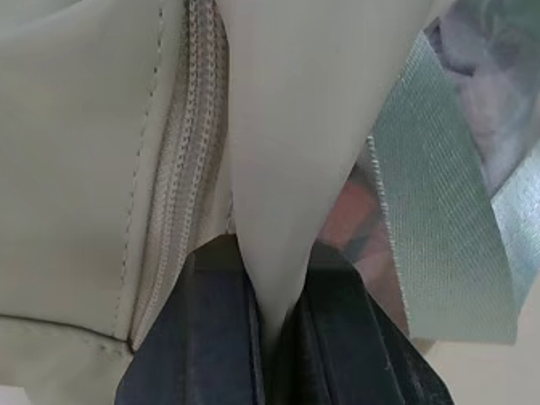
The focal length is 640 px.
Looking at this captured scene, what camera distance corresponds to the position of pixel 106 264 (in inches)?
4.59

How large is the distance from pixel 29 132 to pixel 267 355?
6.1 centimetres

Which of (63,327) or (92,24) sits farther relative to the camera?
(63,327)

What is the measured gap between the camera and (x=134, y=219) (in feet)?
0.363

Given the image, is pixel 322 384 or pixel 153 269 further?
pixel 153 269

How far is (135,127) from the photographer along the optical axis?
0.104m

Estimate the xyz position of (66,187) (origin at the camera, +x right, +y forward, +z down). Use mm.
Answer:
(-37, 111, -3)

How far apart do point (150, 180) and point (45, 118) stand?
0.021m

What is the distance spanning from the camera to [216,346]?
66 millimetres

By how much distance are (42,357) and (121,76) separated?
0.227ft

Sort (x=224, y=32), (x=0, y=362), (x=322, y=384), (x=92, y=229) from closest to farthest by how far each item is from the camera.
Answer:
(x=322, y=384) < (x=224, y=32) < (x=92, y=229) < (x=0, y=362)

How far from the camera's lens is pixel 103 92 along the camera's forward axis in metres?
0.102

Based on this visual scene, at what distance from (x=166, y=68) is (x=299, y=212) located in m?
0.037

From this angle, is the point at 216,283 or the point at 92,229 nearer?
the point at 216,283

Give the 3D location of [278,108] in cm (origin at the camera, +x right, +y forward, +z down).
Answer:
(0.1, 7.7, -1.1)

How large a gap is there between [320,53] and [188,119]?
3.1 centimetres

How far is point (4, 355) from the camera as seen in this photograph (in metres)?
0.137

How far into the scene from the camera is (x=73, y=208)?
113mm

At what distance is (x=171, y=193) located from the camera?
4.19 inches

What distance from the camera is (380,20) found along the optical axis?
75 millimetres

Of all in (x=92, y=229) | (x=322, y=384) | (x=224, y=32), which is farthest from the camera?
(x=92, y=229)

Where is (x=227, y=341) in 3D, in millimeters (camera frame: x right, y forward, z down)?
(-5, 67, 15)
